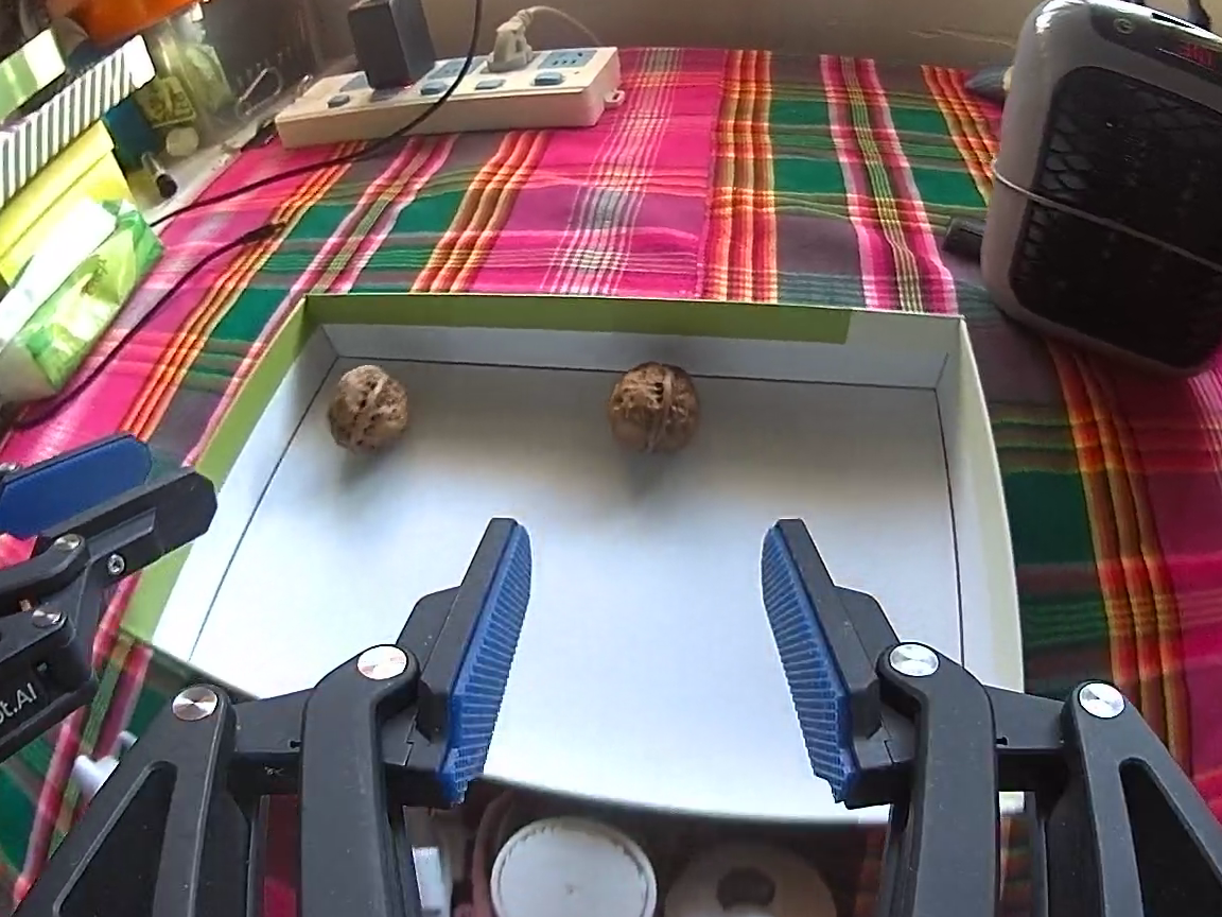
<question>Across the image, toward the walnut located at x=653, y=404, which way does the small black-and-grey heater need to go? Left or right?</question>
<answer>left</answer>
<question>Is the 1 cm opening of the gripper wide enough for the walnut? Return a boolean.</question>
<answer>false</answer>
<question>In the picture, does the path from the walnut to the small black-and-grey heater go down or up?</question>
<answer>up</answer>
